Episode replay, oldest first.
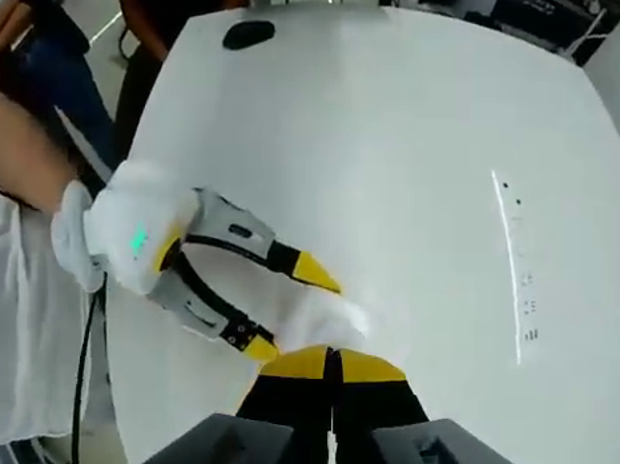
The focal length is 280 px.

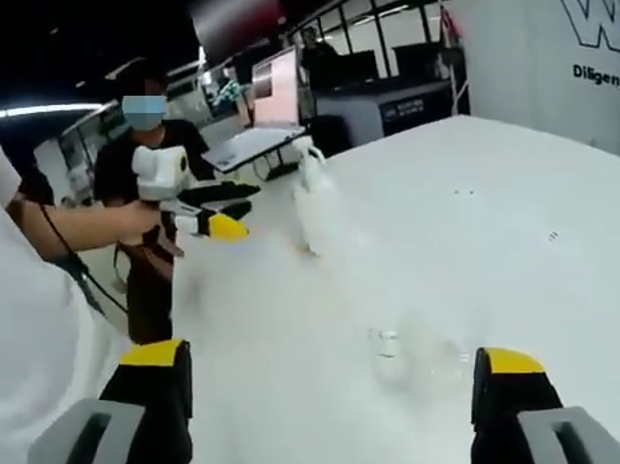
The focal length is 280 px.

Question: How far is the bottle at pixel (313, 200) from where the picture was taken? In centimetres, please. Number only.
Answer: 42.5

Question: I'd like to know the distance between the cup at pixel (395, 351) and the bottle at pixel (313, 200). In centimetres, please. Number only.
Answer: 24.7

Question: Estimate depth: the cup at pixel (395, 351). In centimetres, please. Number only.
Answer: 28.5

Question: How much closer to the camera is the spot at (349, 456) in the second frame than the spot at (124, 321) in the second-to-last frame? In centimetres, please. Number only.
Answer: 10.4

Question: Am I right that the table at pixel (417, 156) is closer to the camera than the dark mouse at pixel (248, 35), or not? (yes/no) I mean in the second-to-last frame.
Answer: yes

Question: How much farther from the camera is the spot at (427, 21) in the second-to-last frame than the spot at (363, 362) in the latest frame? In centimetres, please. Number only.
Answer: 18.8

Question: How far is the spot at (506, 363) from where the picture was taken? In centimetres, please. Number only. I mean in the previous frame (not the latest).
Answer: 27.9

